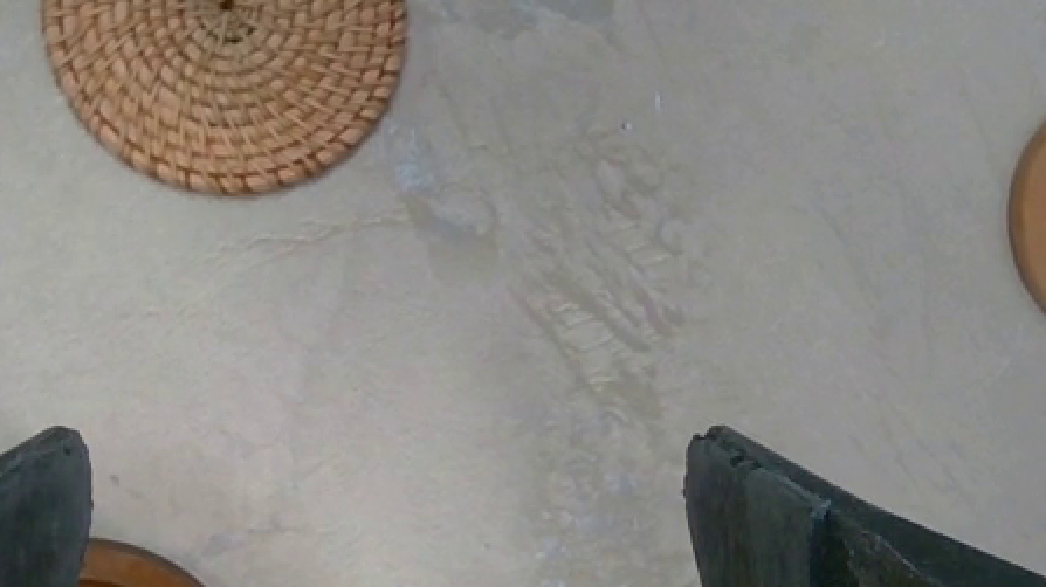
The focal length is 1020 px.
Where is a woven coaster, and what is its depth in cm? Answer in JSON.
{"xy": [223, 1], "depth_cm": 30.3}
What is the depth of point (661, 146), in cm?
32.5
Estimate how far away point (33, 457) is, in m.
0.128
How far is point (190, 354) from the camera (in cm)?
31.0
